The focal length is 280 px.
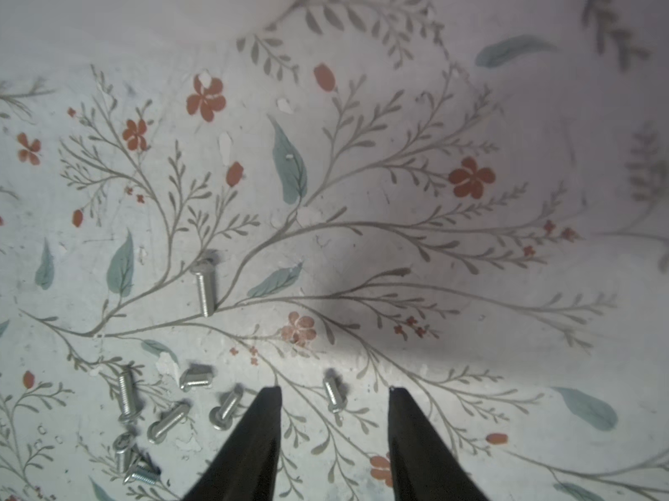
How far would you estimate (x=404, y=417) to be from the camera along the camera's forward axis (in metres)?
0.080

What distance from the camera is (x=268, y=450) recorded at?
0.084 m

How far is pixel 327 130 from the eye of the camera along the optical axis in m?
0.106

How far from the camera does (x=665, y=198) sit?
3.64 inches

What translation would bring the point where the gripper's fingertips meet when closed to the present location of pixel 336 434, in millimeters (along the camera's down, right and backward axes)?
(31, 1, -36)

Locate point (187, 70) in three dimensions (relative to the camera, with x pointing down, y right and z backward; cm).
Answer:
(-6.7, -5.8, -10.9)

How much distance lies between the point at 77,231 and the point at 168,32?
0.096 meters

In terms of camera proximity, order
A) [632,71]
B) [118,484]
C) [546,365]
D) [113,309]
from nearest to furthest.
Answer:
[632,71] → [546,365] → [113,309] → [118,484]

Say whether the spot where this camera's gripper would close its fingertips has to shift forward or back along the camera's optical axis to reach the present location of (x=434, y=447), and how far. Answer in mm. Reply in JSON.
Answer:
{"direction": "back", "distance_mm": 27}

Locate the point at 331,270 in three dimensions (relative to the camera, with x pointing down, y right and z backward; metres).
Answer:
(0.008, -0.001, -0.117)

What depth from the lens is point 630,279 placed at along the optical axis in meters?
0.099

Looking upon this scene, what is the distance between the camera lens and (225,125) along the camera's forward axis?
0.365 feet

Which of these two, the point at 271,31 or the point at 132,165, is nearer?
the point at 271,31

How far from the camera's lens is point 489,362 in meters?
0.114

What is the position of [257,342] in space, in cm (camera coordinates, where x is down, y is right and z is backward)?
(3.9, -3.6, -13.0)

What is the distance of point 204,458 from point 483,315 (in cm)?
15.4

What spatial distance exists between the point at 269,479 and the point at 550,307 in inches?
4.38

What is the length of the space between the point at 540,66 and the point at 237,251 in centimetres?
12.7

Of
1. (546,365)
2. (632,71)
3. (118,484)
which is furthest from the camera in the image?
(118,484)

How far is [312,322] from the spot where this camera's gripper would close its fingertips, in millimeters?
35

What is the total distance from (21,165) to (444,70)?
7.54 inches

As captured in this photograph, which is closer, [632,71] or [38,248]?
[632,71]

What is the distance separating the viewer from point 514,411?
11.6 centimetres

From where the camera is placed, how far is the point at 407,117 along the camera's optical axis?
10.0cm

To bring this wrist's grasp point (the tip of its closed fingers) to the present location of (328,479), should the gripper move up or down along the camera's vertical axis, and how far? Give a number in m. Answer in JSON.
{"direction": "down", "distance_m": 0.055}

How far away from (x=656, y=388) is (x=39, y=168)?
27.2 centimetres

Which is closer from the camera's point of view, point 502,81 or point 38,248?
point 502,81
